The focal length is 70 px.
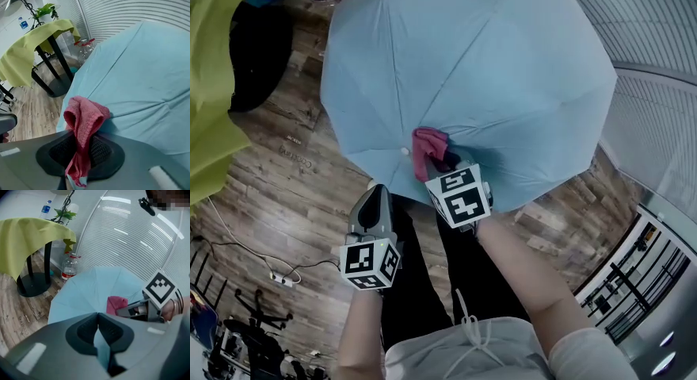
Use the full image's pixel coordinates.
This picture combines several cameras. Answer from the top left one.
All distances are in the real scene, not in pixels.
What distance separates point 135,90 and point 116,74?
50 mm

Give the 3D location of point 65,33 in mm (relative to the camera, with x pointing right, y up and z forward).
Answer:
(-596, 1399, 1099)

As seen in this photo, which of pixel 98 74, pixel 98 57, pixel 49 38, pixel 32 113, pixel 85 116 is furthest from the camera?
pixel 32 113

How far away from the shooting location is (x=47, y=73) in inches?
55.81

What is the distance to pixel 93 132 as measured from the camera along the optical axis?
83 millimetres

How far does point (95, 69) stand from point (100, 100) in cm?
10.8

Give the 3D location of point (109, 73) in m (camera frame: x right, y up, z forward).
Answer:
(0.032, 0.046, 0.145)

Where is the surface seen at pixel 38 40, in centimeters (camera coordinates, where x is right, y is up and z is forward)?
(-31.6, 33.1, 24.1)

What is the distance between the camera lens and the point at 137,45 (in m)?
0.120

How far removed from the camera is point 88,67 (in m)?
0.242

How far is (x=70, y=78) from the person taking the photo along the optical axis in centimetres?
97.3

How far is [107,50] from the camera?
19.2 cm

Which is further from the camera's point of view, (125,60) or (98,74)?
(98,74)

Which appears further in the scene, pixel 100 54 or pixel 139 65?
pixel 100 54

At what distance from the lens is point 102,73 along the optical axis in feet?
0.527

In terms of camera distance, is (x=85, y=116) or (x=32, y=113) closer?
(x=85, y=116)

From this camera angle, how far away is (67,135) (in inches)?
2.79

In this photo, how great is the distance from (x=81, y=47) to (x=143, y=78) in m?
0.748

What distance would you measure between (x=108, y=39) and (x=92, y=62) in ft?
0.414

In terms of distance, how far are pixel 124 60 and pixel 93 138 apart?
0.151 meters

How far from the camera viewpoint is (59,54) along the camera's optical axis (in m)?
0.658

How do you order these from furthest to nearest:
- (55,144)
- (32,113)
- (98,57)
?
1. (32,113)
2. (98,57)
3. (55,144)

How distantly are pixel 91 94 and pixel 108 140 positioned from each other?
10.5cm
